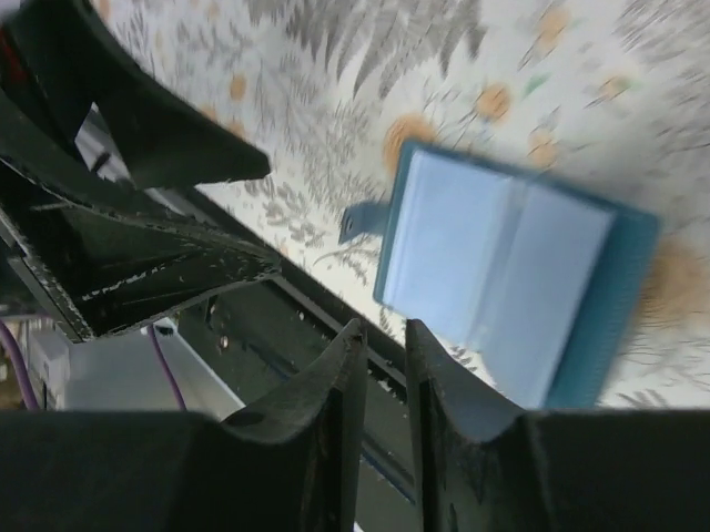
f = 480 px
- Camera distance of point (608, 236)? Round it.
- 17 cm
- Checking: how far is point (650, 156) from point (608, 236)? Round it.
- 5 cm
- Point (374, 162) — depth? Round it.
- 30 cm
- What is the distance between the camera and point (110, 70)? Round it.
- 23 cm
